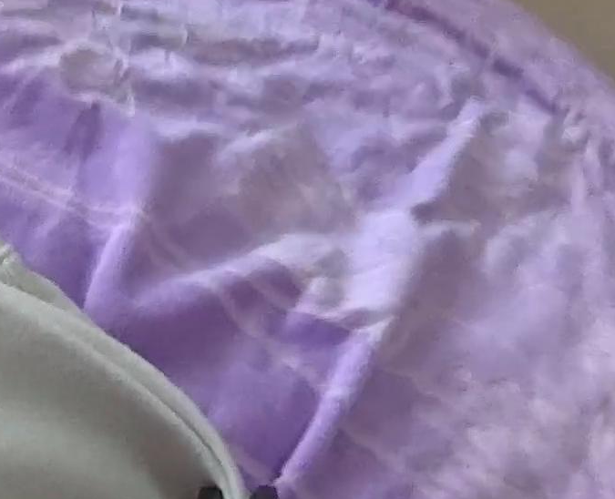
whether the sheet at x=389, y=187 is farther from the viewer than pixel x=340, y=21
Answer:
No.
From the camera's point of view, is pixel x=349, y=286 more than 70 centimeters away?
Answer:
No.
